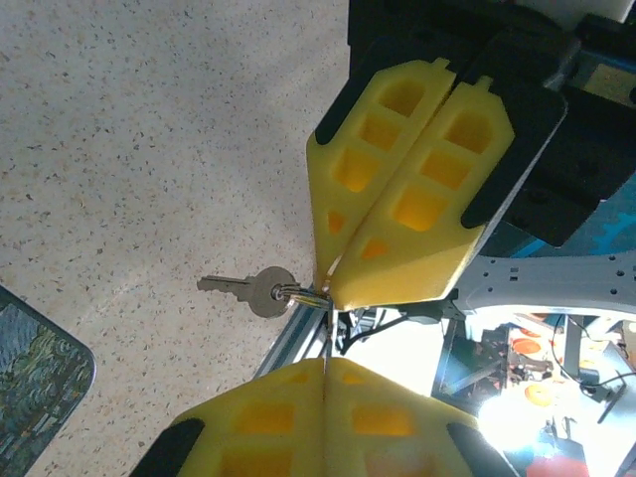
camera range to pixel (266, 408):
7.0 cm
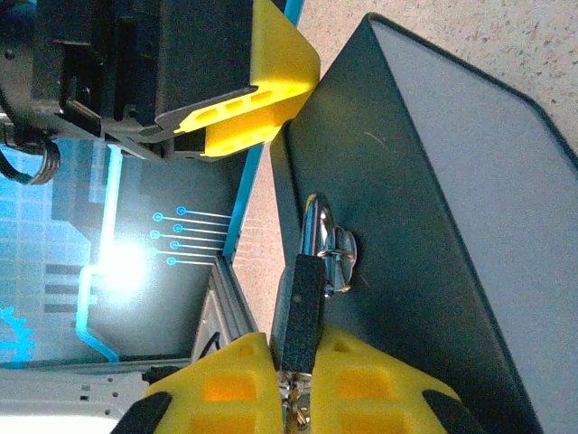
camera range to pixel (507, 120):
14.8 cm
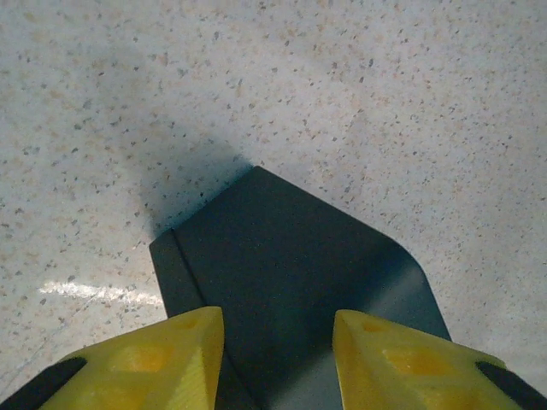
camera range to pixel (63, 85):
14.9 cm
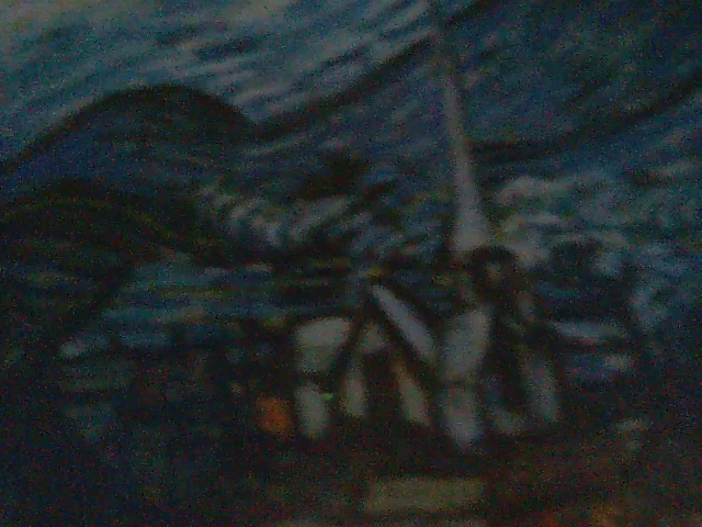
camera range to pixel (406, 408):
8.8 cm
